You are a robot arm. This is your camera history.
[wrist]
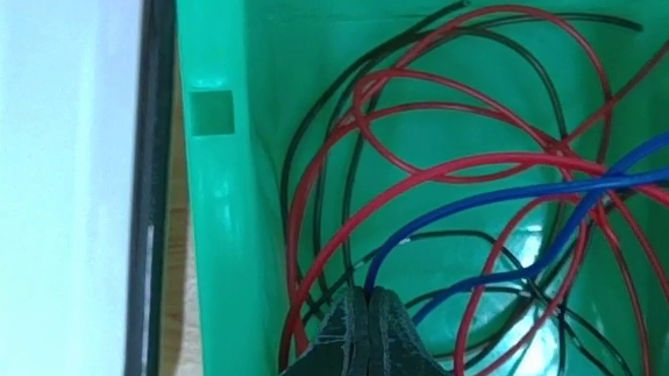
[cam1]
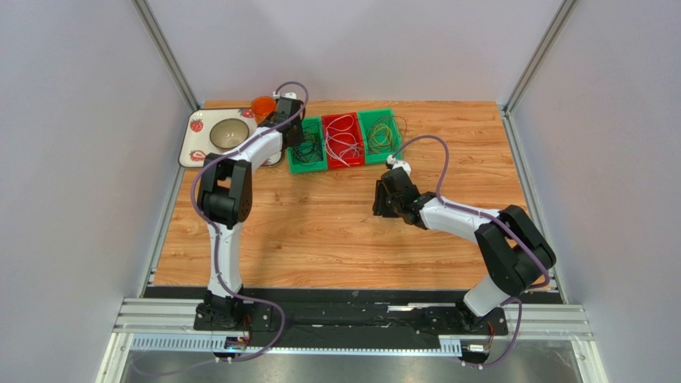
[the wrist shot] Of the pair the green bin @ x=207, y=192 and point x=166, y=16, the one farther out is point x=166, y=16.
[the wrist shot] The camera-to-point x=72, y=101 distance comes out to 0.19 metres.
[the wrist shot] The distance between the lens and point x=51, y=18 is 0.19 metres.
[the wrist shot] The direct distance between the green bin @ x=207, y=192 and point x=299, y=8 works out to 0.07 metres.
